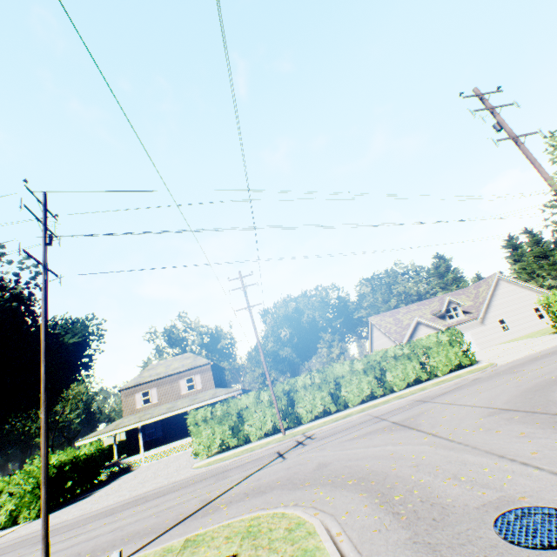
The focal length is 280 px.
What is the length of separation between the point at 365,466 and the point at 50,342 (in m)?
50.1

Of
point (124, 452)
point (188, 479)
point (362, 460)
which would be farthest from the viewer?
point (124, 452)

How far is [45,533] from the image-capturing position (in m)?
6.77

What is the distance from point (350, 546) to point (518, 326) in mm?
38820

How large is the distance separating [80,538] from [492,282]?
42.6 metres

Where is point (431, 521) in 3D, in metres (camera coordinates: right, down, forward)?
(2.77, 4.42, 5.06)

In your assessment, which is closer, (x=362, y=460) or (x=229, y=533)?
(x=229, y=533)

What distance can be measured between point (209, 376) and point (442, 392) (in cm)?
2455

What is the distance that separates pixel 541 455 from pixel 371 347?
36347mm

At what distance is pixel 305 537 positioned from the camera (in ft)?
18.5

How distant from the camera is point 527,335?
31047 mm

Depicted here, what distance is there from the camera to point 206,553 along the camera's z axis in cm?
627

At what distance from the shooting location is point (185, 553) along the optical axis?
664 centimetres

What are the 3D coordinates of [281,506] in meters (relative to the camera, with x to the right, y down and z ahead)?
(0.08, 6.30, 7.71)

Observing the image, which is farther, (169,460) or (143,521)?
(169,460)

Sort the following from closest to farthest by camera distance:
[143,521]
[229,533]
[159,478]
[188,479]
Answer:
[229,533]
[143,521]
[188,479]
[159,478]

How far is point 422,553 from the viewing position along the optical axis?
433 centimetres

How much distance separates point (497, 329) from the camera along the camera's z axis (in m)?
32.8

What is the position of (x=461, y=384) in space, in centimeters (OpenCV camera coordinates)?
(1076, 621, 1636)

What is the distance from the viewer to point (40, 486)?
18719 millimetres

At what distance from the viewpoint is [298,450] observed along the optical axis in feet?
43.6

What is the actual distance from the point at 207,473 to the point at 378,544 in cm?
1235

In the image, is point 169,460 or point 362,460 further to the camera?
point 169,460
